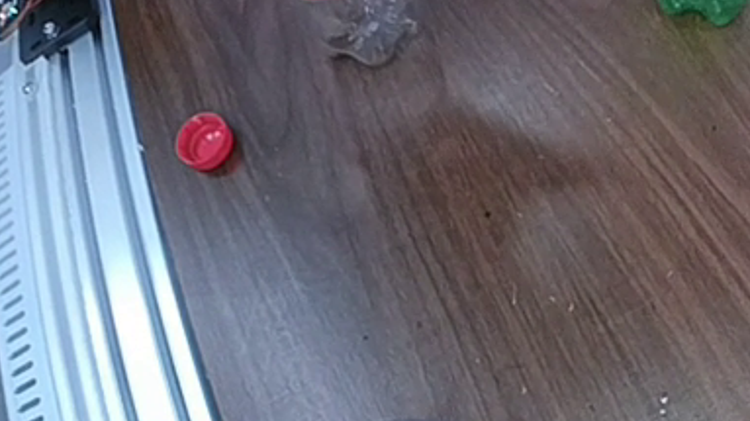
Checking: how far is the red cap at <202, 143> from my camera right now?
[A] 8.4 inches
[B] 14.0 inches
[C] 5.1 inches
[B]

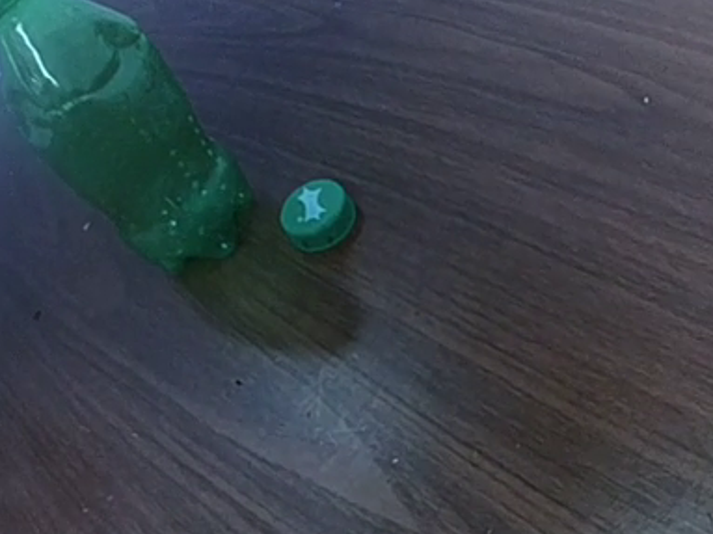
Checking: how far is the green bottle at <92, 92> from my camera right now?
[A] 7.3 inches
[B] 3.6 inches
[A]

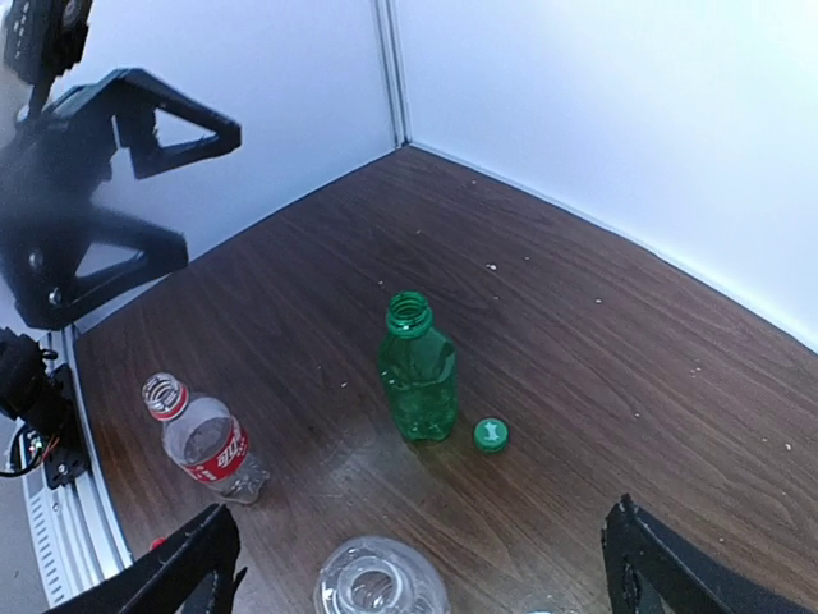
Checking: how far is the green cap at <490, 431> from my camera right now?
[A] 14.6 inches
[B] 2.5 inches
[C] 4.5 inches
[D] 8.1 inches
[A]

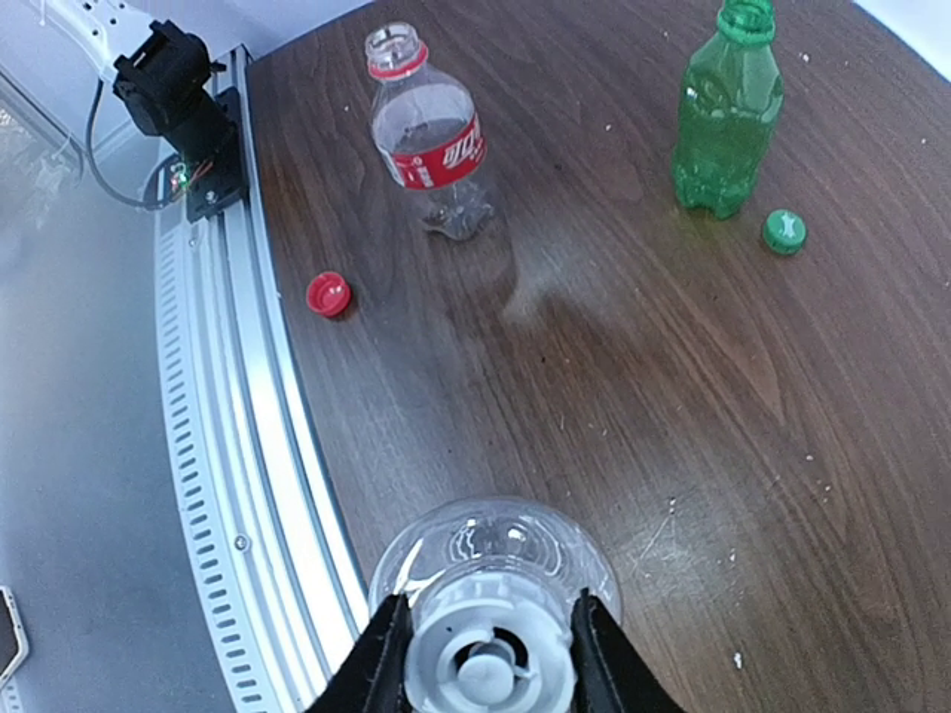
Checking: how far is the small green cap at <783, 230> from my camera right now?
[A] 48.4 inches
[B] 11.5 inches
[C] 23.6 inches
[B]

